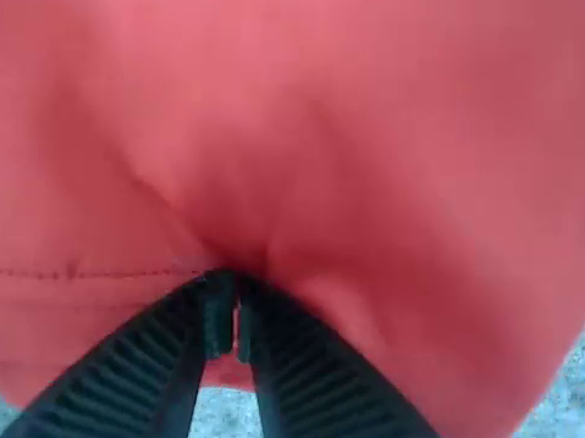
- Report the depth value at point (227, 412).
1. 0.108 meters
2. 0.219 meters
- 2.
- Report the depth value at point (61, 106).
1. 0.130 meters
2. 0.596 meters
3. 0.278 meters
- 1.
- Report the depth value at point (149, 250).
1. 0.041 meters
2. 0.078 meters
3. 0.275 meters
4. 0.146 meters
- 4.
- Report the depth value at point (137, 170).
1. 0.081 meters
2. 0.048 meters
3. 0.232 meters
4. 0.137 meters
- 4.
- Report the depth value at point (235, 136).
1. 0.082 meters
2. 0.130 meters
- 2.
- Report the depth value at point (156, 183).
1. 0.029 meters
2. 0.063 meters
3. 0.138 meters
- 3.
